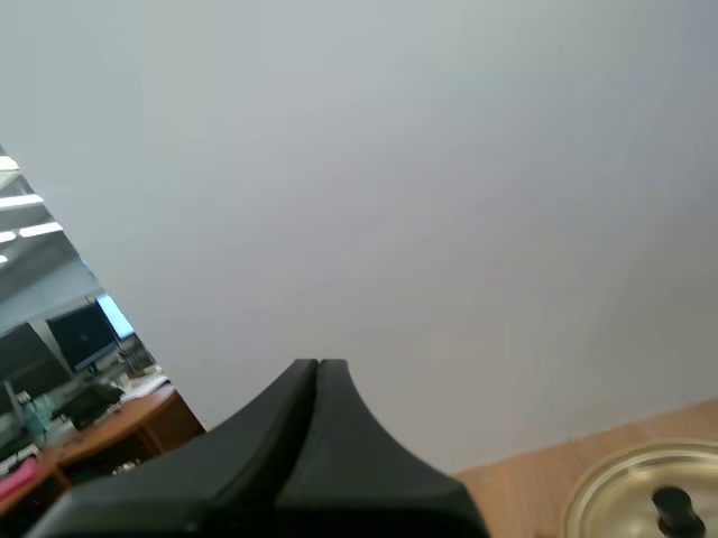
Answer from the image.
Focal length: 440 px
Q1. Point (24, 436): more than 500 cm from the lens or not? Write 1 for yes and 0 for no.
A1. 0

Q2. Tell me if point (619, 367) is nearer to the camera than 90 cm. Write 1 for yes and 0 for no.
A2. 1

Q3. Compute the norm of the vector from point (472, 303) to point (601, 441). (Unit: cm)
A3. 22.2 cm

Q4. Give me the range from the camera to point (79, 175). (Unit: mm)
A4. 527 mm

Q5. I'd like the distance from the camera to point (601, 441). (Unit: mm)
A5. 505 mm

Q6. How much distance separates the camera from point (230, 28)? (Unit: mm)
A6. 453 mm

